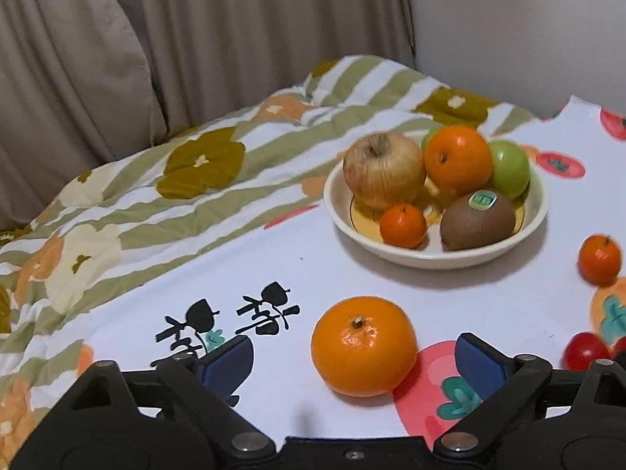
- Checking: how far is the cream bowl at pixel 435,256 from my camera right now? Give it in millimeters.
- About 235 millimeters
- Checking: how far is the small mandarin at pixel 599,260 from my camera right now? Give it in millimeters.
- About 223 millimeters
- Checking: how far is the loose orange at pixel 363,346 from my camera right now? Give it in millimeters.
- About 185 millimeters
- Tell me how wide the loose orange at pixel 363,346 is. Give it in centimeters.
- About 6 centimeters
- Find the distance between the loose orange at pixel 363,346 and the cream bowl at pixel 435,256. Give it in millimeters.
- About 85 millimeters
